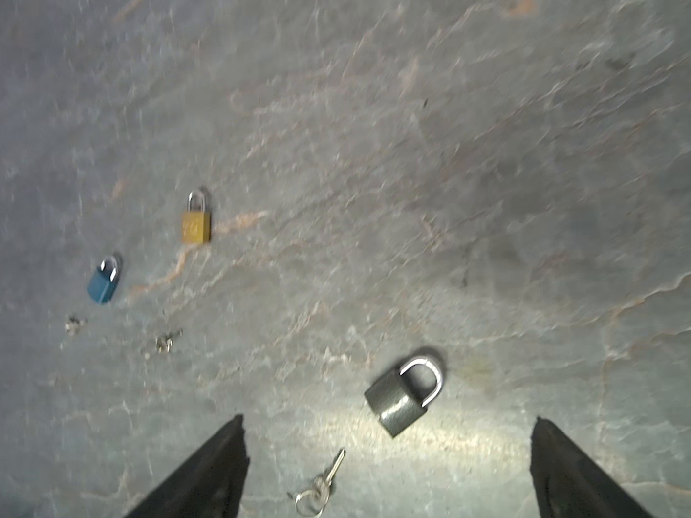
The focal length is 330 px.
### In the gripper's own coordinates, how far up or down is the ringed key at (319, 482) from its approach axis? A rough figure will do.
On the wrist cam picture, the ringed key at (319, 482) is away from where the fingers aim, vertically, by 155 mm down.

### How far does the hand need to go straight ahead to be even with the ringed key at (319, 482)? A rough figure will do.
The approach-axis offset between the TCP and the ringed key at (319, 482) is 79 mm.

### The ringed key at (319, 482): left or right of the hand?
From the hand's current position, the ringed key at (319, 482) is to the left.

